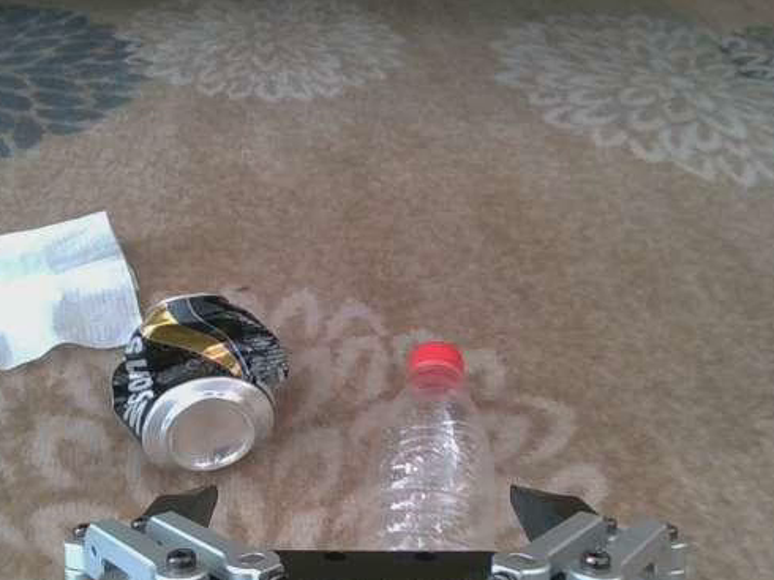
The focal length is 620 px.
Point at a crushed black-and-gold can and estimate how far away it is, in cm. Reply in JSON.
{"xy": [201, 373], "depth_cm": 31.9}
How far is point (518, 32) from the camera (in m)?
0.81
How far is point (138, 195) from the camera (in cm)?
50.7
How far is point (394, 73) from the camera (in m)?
0.70
